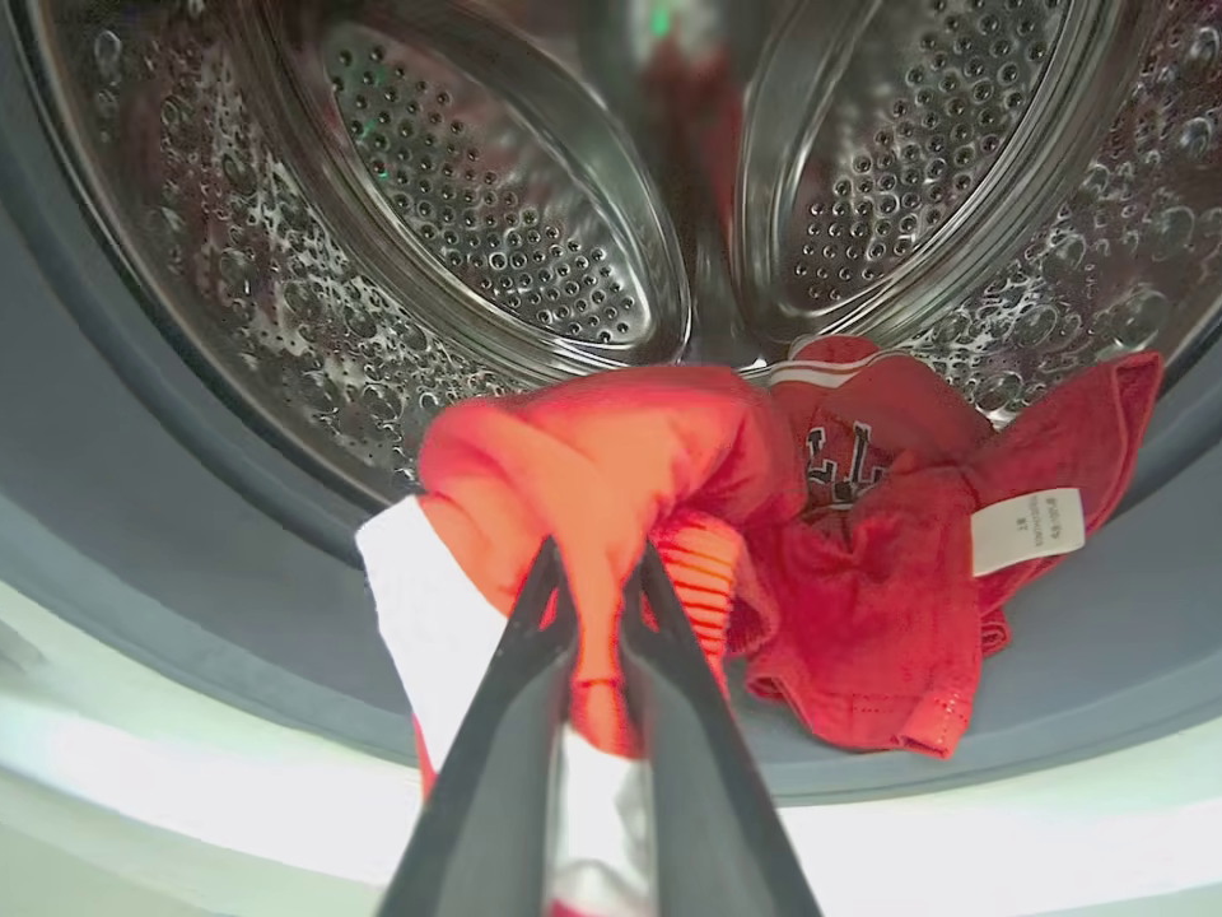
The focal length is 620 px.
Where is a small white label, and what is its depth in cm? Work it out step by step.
Pixel: (1027, 529)
Edges: (1016, 496), (1033, 558)
Span in pixels = √((1033 - 1016)² + (558 - 496)²) = 64 px
Actual span ≈ 1.9 cm
Depth = focal length × actual span / span in pixels = 620 × 1.9 / 64 = 18.4 cm
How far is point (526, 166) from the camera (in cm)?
39.5
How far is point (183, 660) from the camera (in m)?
0.168
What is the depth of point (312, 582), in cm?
19.6
